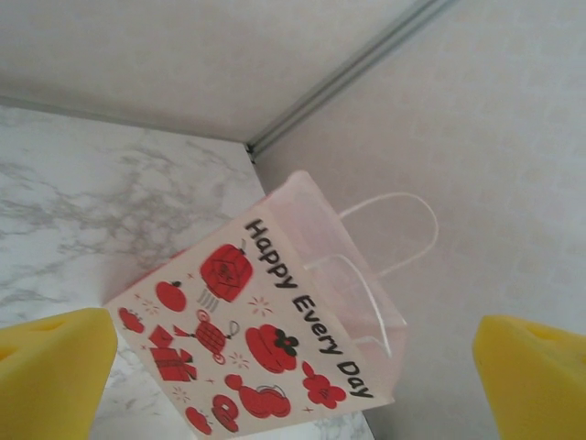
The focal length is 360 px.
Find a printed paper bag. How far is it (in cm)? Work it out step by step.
Location: (243, 327)
Edges: (205, 239), (325, 416)
Size in the image = sqrt((325 - 205)**2 + (416 - 239)**2) = 214 px
True size ~ 20.6 cm
Depth = focal length * true size / size in the image = 360 * 20.6 / 214 = 34.7 cm
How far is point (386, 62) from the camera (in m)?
0.706
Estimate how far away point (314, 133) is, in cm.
80.6
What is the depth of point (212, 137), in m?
0.773
